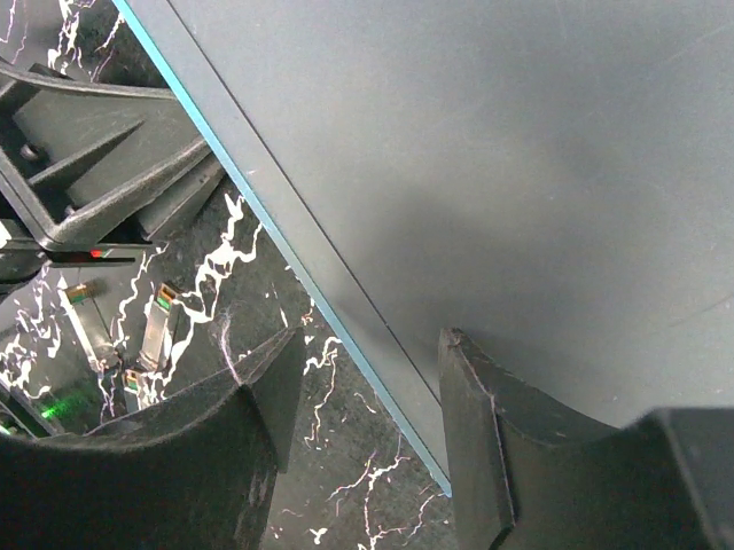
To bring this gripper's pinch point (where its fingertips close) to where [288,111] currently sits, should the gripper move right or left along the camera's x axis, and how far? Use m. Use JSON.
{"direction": "left", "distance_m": 0.025}

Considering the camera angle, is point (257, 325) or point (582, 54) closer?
point (582, 54)

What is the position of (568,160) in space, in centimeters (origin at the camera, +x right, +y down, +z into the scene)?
(5.0, -2.9, 12.2)

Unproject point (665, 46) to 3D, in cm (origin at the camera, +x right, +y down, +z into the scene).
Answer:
(6.6, -5.1, 10.6)

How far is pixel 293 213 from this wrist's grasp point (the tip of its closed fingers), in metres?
0.05

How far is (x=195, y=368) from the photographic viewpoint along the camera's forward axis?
0.954 ft

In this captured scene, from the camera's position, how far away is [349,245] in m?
0.16

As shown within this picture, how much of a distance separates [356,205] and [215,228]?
0.12 meters

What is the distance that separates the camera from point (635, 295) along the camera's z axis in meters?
0.12

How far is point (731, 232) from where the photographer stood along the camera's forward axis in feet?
0.36

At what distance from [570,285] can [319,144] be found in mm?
85

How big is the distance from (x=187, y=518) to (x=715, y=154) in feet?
0.41

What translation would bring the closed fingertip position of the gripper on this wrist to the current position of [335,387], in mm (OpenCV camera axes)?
(-16, 36, 93)

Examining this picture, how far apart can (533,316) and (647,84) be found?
6.4 centimetres

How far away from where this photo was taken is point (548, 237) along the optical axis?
0.426 feet

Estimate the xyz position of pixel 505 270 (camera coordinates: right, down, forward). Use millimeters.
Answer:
(39, -1, 138)

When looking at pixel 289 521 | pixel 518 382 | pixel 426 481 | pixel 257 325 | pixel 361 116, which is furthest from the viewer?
pixel 289 521

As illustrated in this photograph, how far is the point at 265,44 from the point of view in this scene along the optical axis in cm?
15.3

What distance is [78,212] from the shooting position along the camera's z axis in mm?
187

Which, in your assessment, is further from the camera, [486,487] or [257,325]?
[257,325]

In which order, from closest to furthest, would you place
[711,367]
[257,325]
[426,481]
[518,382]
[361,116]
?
1. [518,382]
2. [711,367]
3. [361,116]
4. [426,481]
5. [257,325]

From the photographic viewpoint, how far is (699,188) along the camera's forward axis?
11.1cm

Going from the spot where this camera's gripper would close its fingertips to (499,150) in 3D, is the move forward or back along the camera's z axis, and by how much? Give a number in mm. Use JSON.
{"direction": "back", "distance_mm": 20}

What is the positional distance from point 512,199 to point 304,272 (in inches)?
2.96

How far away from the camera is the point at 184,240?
26.4cm

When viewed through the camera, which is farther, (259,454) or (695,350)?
(695,350)

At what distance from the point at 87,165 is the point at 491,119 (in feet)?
0.52
